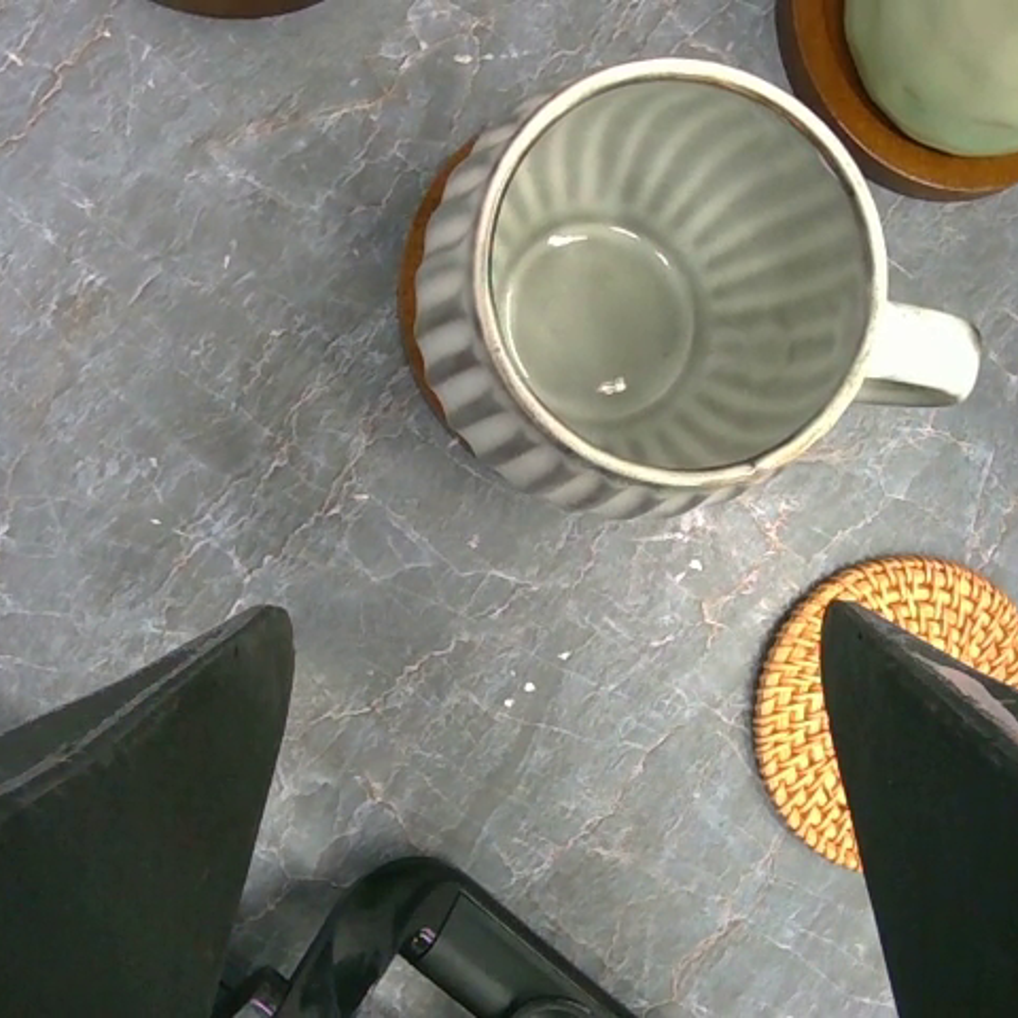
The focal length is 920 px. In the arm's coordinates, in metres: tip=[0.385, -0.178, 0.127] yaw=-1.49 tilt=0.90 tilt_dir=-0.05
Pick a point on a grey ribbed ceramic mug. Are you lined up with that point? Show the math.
Grey ribbed ceramic mug: at (647, 255)
Spot straight below the gripper: (491, 579)
Error right in the image ≈ 0.042 m
Error up in the image ≈ 0.090 m
Image right, in the arm's axes = (cos(yaw), sin(yaw)) = (cos(-1.49), sin(-1.49)) = (0.081, -0.997)
Image up, in the arm's axes = (-sin(yaw), cos(yaw)) = (0.997, 0.081)
Move = error right × image right + error up × image up = 0.042 × (0.081, -0.997) + 0.090 × (0.997, 0.081) = (0.093, -0.035) m
Goal = tip + move = (0.385, -0.178) + (0.093, -0.035) = (0.478, -0.213) m
Distance to move = √(0.093² + (-0.035)²) = 0.099 m
Lined up (within 0.02 m)? 0.099 ≥ 0.02, so no
